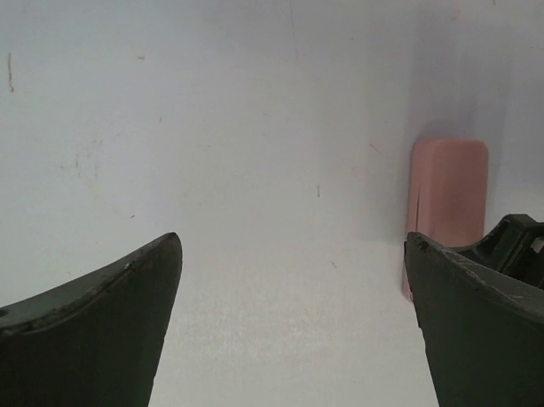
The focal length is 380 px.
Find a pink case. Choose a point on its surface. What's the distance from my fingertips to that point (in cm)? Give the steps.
Where the fingertips would meet: pixel (292, 241), depth: about 14.9 cm
Pink case: pixel (450, 159), depth: about 34.6 cm
Ahead = object depth - fingertip depth = 34.6 - 14.9 = 19.7 cm
Right of the fingertips: about 14.2 cm
Down from the fingertips: about -5.1 cm
Straight-line distance = sqrt(ahead^2 + right^2 + down^2) = sqrt(19.7^2 + 14.2^2 + (-5.1)^2) = 24.8 cm
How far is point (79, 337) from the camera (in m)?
0.079
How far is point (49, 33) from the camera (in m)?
0.260
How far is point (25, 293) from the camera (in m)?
0.273
